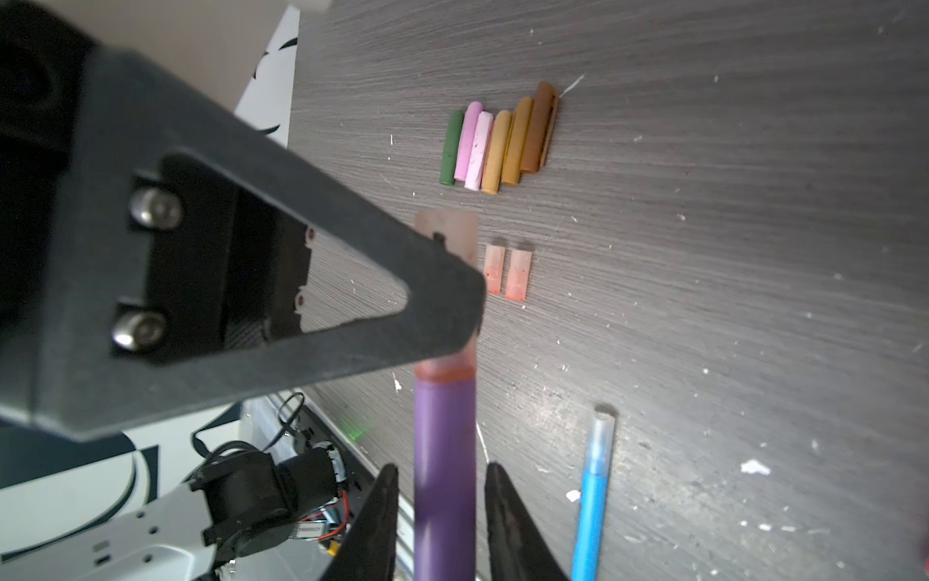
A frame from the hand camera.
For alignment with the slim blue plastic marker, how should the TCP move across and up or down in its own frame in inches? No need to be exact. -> Right 4 inches and down 4 inches.
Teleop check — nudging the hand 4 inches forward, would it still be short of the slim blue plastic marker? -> No.
